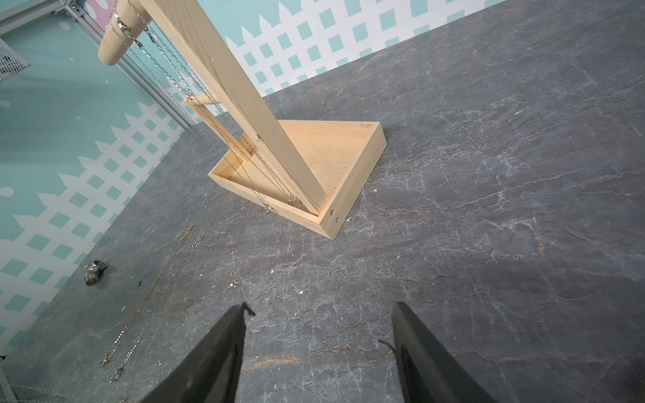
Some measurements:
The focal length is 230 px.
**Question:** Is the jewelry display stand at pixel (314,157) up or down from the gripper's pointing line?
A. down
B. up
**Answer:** A.

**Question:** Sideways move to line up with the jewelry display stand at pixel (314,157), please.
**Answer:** left: 0.3 inches

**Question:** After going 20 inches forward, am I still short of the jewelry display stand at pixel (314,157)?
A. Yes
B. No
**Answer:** B.

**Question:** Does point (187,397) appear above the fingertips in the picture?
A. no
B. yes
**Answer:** A.

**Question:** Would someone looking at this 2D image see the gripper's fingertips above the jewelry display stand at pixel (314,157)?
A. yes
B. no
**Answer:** B.

